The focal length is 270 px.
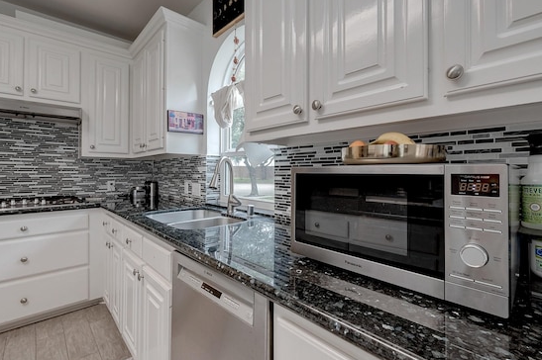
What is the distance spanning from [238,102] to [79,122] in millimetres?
1661

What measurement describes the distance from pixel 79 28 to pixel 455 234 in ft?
11.5

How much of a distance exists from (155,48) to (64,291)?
2.05 meters

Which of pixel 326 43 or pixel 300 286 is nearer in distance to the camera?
pixel 300 286

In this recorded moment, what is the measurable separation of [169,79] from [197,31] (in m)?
0.49

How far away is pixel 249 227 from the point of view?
137cm

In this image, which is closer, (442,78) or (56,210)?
(442,78)

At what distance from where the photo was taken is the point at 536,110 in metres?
0.60

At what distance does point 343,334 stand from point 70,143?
3.01 meters

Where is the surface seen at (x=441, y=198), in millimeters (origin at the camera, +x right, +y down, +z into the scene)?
(371, 39, 570)

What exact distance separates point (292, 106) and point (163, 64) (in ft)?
4.81

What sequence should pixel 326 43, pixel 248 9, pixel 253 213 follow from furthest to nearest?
pixel 253 213, pixel 248 9, pixel 326 43

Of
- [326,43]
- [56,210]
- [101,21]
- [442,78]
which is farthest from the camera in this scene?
[101,21]

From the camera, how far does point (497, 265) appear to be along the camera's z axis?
19.4 inches

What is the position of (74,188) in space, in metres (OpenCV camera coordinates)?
(-1.89, 0.07, 2.66)

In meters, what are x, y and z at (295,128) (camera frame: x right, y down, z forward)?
(0.10, -0.20, 1.02)

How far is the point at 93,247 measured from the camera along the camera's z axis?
2315 millimetres

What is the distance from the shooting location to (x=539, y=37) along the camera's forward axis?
495 mm

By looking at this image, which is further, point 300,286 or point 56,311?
point 56,311

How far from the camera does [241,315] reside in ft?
2.65

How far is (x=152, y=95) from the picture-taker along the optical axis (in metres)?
2.18

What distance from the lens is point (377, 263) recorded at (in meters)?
0.69

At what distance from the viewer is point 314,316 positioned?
57 cm
